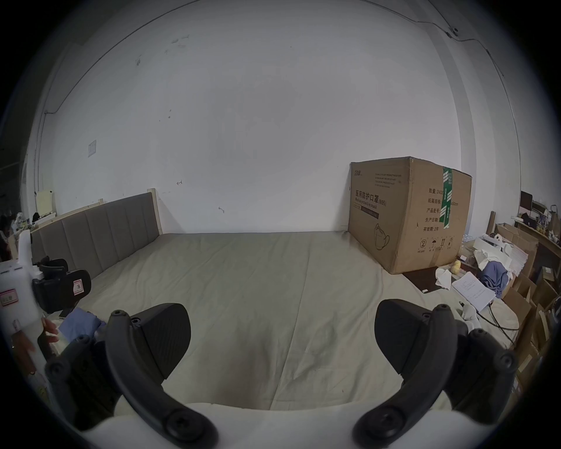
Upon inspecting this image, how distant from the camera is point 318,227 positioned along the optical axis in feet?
3.921

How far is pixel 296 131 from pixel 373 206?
0.687 metres

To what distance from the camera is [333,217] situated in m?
1.173

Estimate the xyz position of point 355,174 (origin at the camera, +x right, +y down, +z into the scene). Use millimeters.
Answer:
(499, -337, 1006)

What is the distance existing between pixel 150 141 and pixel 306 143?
1.240m

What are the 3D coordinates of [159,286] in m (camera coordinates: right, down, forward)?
(-0.491, 0.249, 0.532)

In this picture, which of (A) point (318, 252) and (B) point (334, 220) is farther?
(B) point (334, 220)

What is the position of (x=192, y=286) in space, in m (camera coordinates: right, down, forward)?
(-0.339, 0.237, 0.559)

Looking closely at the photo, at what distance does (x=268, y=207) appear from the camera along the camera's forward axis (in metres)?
1.152

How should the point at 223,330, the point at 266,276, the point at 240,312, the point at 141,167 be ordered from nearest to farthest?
the point at 223,330, the point at 240,312, the point at 266,276, the point at 141,167

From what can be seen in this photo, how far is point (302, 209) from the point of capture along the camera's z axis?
3.793 ft

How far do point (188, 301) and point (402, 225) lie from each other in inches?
33.19

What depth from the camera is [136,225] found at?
2.858 feet

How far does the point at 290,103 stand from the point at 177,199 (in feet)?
3.569

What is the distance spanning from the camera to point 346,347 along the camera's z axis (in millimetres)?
317

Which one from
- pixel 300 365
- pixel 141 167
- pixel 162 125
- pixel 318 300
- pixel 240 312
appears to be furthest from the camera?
pixel 141 167

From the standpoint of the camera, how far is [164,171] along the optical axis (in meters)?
1.057

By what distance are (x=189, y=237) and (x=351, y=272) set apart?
105.3 centimetres

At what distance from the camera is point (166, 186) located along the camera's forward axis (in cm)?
109.3

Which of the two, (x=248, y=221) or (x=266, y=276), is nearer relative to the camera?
(x=266, y=276)

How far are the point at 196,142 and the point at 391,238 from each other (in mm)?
1327

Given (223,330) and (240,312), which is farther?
(240,312)

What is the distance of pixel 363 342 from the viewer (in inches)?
12.66
